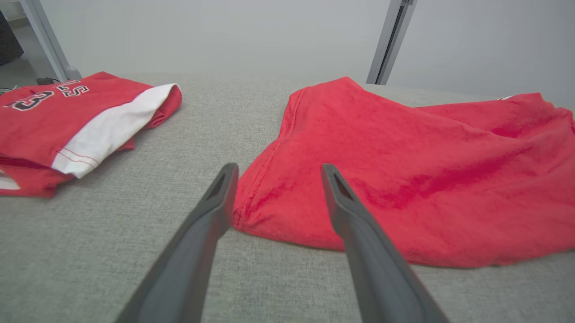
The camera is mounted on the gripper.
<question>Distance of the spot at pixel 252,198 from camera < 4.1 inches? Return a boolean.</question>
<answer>false</answer>
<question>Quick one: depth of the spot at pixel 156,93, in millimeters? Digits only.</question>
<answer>249</answer>
